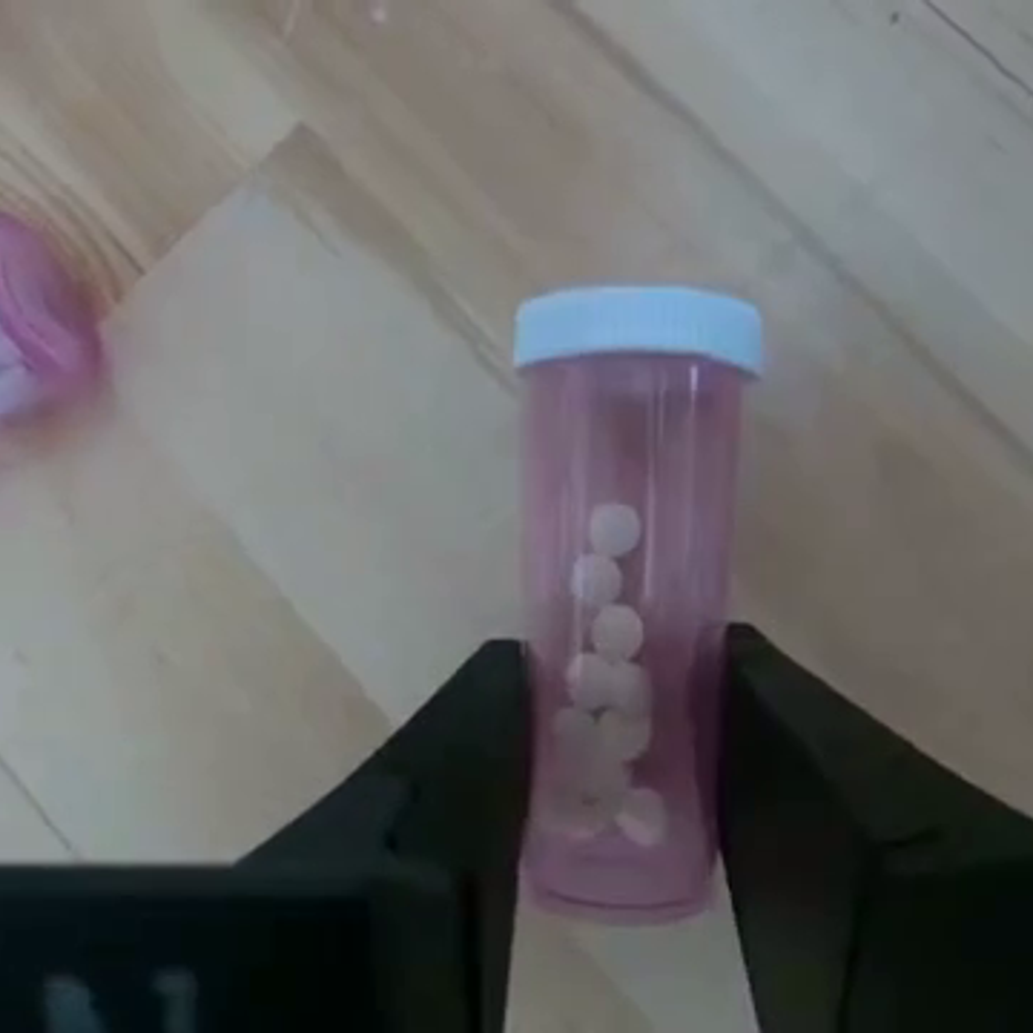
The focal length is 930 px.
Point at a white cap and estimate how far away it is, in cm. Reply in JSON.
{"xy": [589, 319], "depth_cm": 9.4}
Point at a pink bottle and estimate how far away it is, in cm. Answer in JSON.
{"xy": [638, 357], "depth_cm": 9.5}
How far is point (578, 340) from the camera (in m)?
0.094
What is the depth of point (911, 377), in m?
0.106
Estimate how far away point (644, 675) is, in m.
0.097
